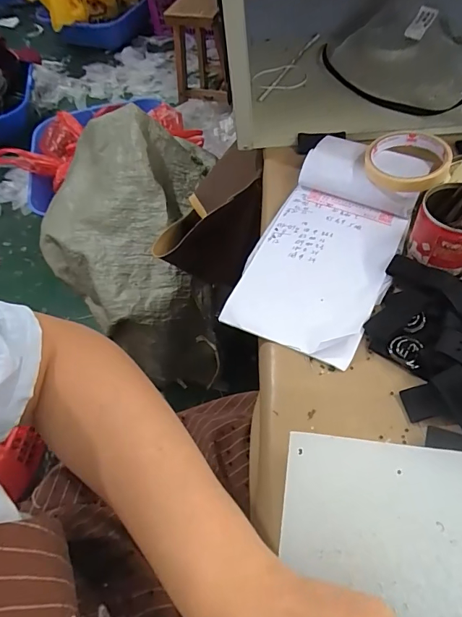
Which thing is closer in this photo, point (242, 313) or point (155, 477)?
point (155, 477)

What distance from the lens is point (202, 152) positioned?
1.039m

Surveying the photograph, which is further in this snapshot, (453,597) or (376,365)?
(376,365)

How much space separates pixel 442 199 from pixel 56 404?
0.375 m

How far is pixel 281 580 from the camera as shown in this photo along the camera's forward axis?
0.220 m

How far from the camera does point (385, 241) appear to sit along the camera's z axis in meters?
0.418

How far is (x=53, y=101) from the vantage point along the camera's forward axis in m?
2.372

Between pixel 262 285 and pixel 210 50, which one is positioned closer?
pixel 262 285

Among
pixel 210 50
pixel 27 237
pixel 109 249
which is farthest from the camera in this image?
pixel 210 50

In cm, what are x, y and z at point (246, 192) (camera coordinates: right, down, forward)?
(2.3, -16.8, 58.8)

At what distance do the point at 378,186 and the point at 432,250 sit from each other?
10.6 centimetres

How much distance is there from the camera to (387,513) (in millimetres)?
262

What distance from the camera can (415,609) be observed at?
236mm

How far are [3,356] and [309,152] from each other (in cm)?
38.6

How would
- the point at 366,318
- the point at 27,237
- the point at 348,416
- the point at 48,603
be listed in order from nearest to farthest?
1. the point at 48,603
2. the point at 348,416
3. the point at 366,318
4. the point at 27,237

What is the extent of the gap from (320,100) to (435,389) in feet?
1.509

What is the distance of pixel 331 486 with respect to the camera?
275mm

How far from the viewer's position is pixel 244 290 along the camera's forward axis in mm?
409

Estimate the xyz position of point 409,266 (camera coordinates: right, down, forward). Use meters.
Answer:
(0.179, -0.042, 0.398)

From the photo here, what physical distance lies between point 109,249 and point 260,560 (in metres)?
0.765

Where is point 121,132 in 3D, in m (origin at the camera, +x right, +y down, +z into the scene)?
(-0.240, -0.392, 0.916)

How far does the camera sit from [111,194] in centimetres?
91.3

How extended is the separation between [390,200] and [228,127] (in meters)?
1.534
